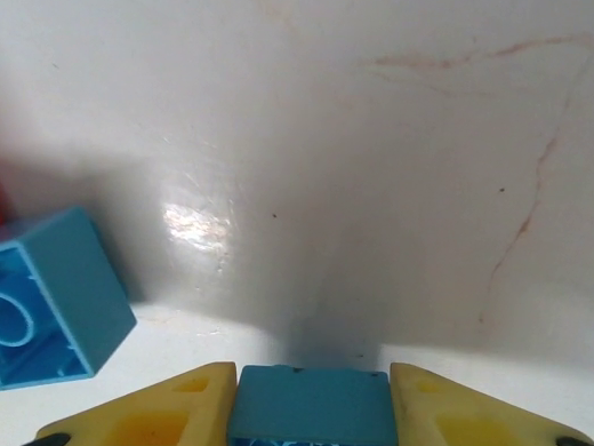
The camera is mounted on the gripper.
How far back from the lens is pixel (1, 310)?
approx. 93 mm
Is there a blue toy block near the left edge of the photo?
Yes, there is.
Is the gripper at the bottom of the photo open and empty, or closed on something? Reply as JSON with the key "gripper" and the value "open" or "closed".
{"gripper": "closed"}
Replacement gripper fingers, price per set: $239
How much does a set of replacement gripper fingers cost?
A set of replacement gripper fingers costs $239.
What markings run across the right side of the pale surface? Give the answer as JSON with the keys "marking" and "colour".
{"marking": "thin, irregular vein-like lines", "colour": "reddish-brown"}
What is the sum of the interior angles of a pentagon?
The interior angles of a pentagon add up to 540 degrees.
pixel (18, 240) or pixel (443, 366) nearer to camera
pixel (18, 240)
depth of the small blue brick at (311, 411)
approx. 90 mm
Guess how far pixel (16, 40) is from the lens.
approx. 91 mm
